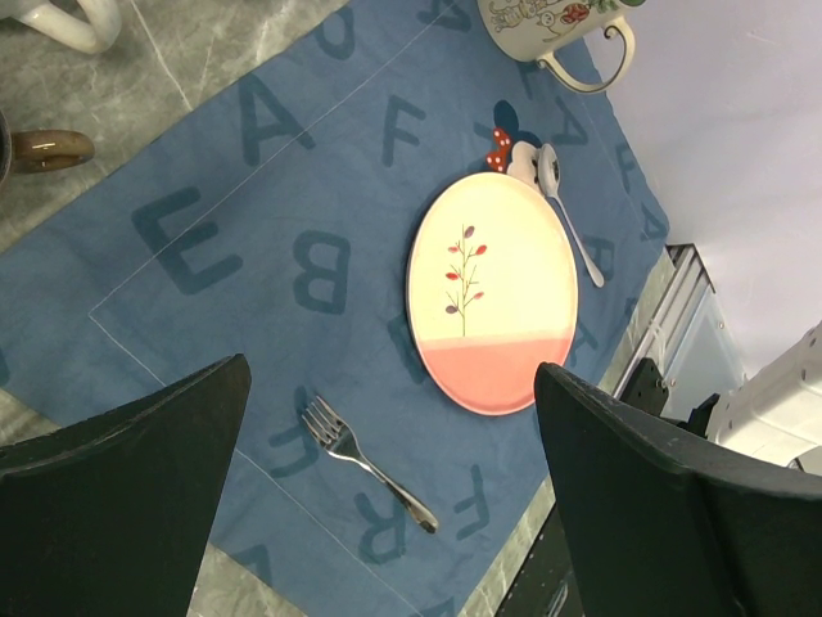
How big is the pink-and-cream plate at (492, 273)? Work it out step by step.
Real size ≈ 20.9 cm
Edges: (492, 172), (492, 414)
Size in the image = 414 − 172 = 242 px
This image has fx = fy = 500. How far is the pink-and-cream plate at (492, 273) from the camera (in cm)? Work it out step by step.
Depth = focal length × real size / size in the image = 500 × 20.9 / 242 = 43.2 cm
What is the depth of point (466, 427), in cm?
42.6
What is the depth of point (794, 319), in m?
0.676
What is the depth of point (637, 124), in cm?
58.1
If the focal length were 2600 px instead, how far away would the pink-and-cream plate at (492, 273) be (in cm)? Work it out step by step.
Depth = focal length × real size / size in the image = 2600 × 20.9 / 242 = 224.5 cm
